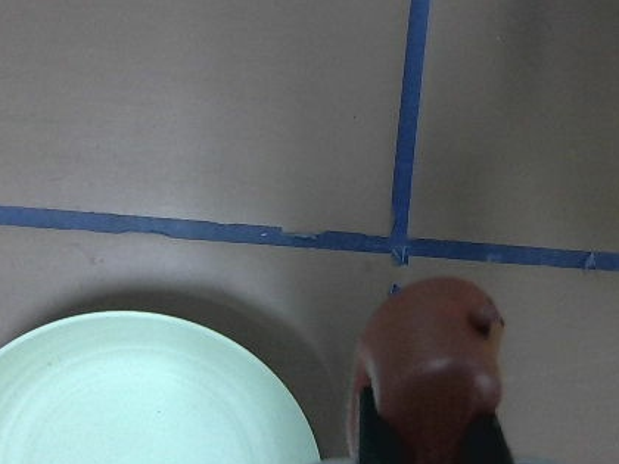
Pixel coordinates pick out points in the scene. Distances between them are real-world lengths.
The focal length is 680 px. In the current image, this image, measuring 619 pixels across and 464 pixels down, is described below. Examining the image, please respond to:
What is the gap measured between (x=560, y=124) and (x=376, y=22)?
0.113 m

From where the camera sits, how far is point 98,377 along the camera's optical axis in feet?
1.243

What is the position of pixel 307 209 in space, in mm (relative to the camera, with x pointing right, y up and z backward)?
(-1, 12, -365)

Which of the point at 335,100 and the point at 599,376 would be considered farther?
the point at 599,376

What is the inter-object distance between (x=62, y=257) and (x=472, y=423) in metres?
0.283

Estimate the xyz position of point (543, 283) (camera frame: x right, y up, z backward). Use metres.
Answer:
(0.128, -0.029, -0.369)

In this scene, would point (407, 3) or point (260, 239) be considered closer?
point (407, 3)

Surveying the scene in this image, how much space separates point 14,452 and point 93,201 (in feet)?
0.466

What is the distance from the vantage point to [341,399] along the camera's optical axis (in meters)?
0.382

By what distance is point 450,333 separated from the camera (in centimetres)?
15.0

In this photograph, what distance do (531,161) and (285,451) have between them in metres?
0.204

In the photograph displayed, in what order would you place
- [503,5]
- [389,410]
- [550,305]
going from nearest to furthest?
[389,410] → [503,5] → [550,305]

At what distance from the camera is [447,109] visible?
13.95 inches

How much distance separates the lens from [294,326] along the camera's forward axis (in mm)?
376

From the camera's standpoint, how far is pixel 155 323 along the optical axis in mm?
356

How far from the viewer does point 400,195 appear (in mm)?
362

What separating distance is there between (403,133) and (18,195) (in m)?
0.202

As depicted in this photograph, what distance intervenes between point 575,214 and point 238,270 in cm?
18.5

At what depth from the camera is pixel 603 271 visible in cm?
36.8

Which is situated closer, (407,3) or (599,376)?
(407,3)

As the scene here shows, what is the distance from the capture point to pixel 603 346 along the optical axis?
1.231 feet

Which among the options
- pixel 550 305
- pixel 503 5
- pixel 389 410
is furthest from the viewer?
pixel 550 305

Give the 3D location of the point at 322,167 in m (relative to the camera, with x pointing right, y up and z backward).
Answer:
(0.007, 0.034, -0.361)
